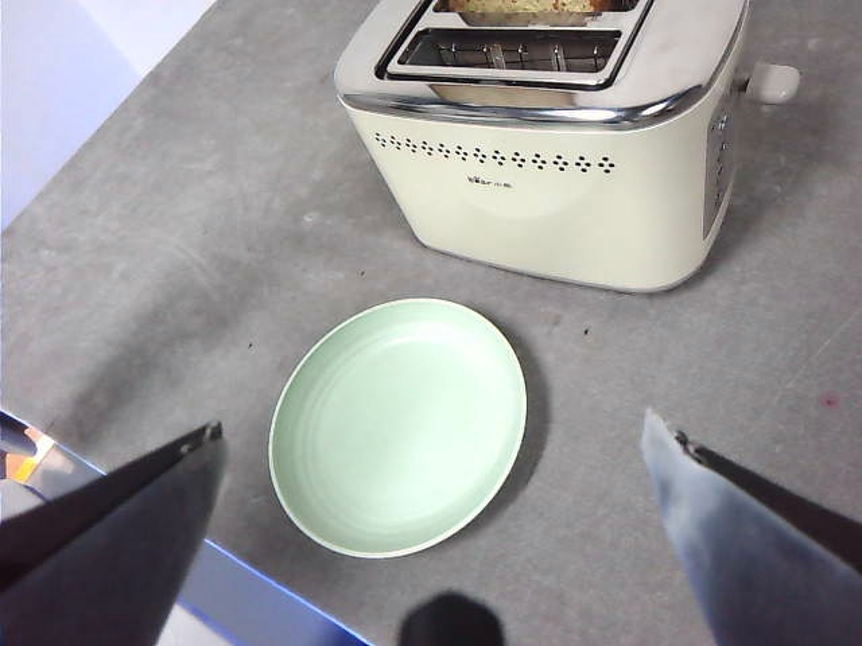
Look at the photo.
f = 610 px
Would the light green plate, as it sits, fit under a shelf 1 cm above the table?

no

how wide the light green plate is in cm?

19.6 cm

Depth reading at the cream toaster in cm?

33.4 cm

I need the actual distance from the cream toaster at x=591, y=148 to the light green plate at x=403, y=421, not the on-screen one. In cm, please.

23.9 cm

